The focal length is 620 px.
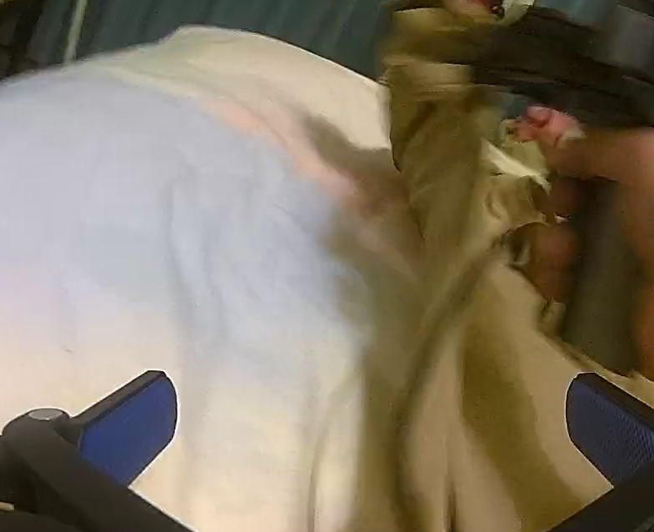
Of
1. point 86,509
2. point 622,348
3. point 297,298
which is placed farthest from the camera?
point 297,298

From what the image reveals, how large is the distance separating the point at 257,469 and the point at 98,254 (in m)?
0.12

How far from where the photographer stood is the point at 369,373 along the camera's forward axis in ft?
1.04

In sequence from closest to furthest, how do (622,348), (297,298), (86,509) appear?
(86,509) → (622,348) → (297,298)

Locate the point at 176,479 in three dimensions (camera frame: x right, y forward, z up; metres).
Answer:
(-0.056, 0.216, -0.078)

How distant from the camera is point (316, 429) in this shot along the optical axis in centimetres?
27.0

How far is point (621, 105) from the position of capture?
22.6cm

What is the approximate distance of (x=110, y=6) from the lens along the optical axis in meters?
1.74

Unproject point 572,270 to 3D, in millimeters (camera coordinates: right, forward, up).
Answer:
(101, 246, -3)

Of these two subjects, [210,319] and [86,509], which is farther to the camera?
[210,319]

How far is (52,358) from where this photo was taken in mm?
227

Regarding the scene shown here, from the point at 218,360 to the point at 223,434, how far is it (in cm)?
4.0

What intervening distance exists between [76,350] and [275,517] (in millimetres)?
101

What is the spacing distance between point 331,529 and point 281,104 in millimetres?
387

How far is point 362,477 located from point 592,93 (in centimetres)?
18.8

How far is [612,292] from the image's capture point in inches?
9.22

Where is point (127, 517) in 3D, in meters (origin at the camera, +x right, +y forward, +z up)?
(-0.025, 0.071, -0.031)

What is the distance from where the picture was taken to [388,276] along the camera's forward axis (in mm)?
401

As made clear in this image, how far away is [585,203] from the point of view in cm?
24.4

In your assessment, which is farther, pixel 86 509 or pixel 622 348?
pixel 622 348

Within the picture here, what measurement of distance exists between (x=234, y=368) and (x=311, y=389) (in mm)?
38

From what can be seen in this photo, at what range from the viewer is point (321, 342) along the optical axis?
31.7cm
